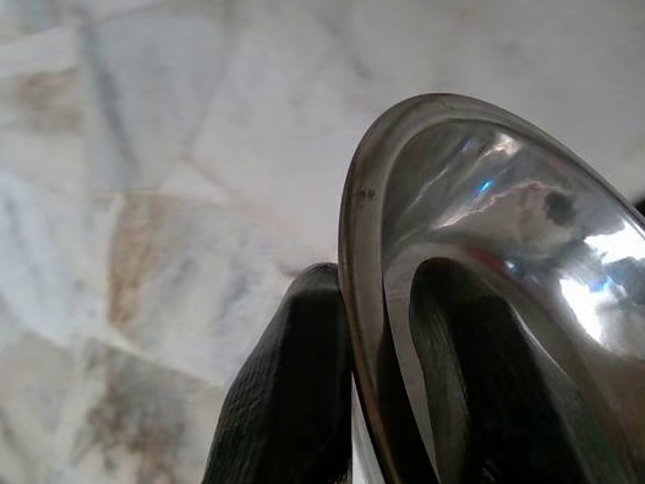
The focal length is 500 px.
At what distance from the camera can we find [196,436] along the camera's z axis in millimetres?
951

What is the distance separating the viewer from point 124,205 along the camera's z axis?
97.0 cm

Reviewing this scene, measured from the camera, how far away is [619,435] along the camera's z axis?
6.50 inches

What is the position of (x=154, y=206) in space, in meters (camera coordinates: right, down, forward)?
(-0.310, -0.065, 0.939)

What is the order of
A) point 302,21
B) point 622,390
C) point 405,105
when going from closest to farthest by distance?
point 405,105 < point 622,390 < point 302,21

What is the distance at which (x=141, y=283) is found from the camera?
0.97m

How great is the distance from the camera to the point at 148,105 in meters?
0.92

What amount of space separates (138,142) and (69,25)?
280mm

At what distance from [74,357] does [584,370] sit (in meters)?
1.12

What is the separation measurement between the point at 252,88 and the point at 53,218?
0.53 m

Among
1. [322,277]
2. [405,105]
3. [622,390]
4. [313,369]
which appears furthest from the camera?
[622,390]

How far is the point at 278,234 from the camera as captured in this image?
0.84m

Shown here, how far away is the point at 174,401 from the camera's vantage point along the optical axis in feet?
3.17

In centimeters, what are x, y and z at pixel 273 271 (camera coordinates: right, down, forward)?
(-8.1, 5.0, 84.3)

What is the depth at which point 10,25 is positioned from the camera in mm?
1050

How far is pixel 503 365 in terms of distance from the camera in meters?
0.06

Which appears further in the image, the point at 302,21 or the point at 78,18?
the point at 78,18

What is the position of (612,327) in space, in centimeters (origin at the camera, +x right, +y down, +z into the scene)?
(11.0, 3.3, 18.3)

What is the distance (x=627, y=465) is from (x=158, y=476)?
1032mm

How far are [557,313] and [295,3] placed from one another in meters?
0.77

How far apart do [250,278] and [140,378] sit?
13.46 inches

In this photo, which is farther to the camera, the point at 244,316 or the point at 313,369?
the point at 244,316

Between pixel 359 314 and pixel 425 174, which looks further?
pixel 425 174
